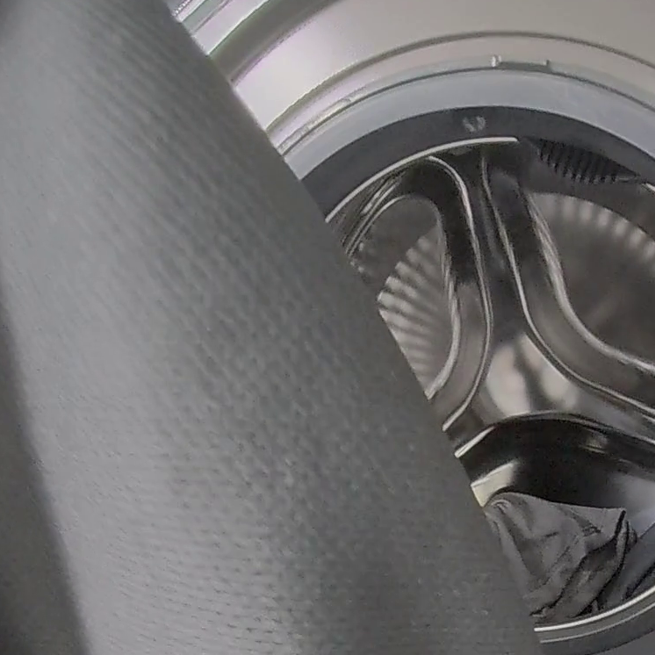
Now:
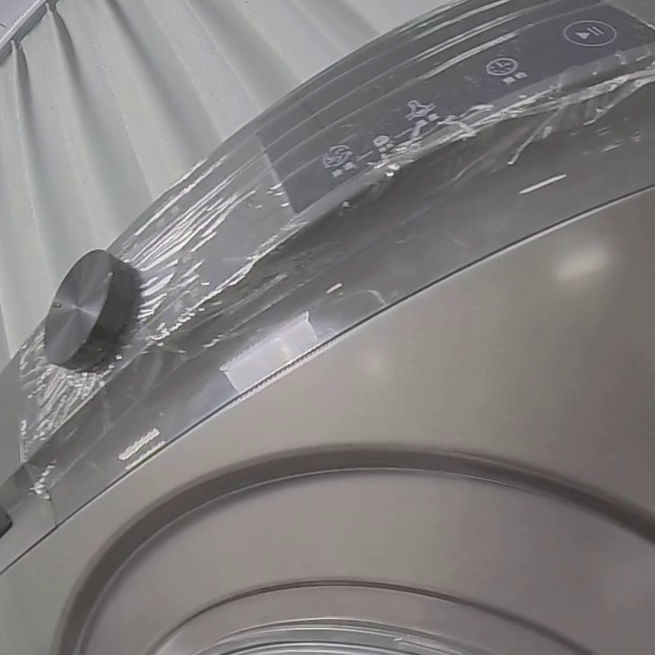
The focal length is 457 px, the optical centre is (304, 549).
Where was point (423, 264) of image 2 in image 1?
out of view
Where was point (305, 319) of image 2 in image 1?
out of view
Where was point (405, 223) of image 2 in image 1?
out of view
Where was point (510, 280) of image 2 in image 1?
out of view
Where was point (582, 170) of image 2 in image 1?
out of view
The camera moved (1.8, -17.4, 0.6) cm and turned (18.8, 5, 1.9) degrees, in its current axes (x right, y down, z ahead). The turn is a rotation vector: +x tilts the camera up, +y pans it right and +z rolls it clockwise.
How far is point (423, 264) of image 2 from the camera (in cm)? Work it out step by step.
Match in image 1: out of view, so can't triangulate
Estimated depth ≈ 13.4 cm
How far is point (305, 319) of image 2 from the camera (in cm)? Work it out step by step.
Match in image 1: out of view, so can't triangulate
Estimated depth ≈ 15.6 cm
